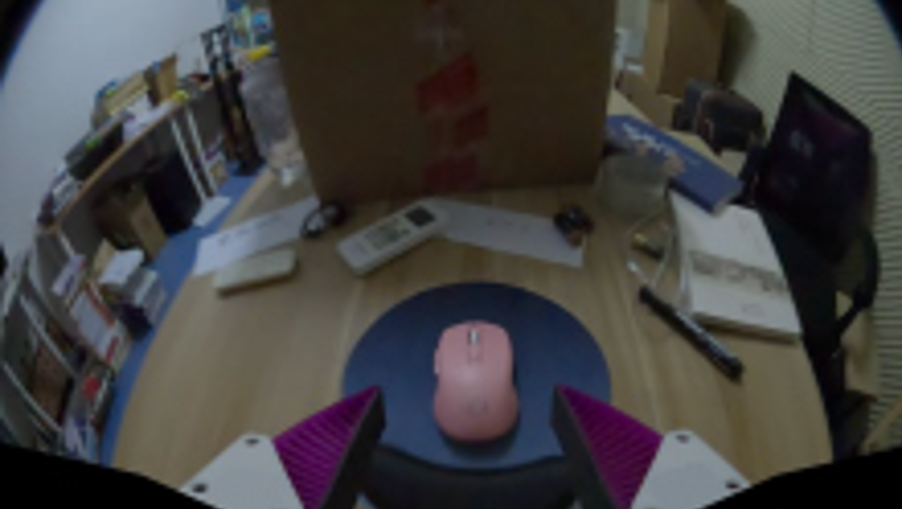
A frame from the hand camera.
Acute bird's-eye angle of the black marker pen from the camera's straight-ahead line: 30°
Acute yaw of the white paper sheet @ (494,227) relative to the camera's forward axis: 65°
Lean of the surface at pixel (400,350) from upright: 90°
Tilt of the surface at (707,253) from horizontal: 2°
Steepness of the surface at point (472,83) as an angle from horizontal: 89°
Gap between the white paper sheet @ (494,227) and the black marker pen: 8.2 centimetres
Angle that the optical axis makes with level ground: 42°
